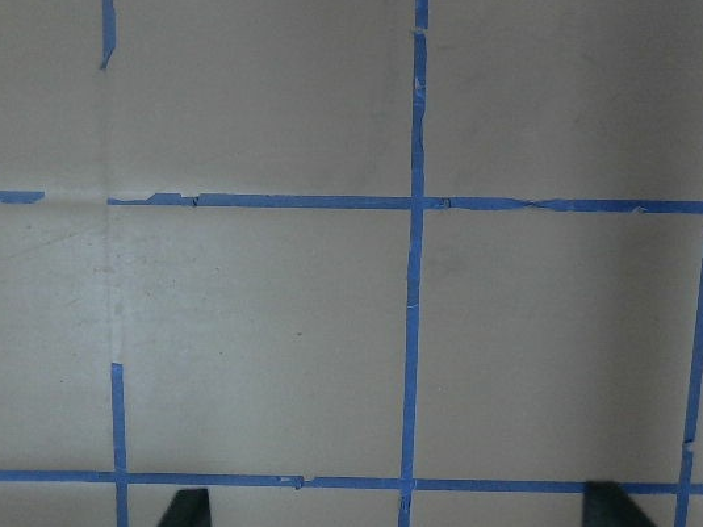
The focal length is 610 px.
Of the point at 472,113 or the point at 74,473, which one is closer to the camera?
the point at 472,113

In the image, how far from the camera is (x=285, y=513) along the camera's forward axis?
0.53m

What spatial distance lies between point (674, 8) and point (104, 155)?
0.46m

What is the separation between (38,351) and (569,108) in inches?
18.79

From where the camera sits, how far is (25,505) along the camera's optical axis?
525mm

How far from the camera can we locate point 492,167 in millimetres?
491

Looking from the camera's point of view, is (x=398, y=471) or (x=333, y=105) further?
(x=398, y=471)

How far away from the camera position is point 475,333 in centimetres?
50.6

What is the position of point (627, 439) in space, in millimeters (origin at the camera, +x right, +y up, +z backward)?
(234, -149, -516)

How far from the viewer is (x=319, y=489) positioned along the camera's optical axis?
1.714 feet

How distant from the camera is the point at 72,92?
0.49 m

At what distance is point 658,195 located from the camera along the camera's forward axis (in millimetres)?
492

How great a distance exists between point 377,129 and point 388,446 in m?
0.26

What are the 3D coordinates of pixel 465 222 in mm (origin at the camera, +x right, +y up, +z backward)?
(92, 33, -496)

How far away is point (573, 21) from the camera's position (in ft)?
1.57

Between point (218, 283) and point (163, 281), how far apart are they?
0.150 ft

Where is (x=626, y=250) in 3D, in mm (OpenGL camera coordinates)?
(223, 11, -498)

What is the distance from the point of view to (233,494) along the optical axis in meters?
0.52

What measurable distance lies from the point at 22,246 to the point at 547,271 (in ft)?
1.41

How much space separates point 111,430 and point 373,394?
0.23m
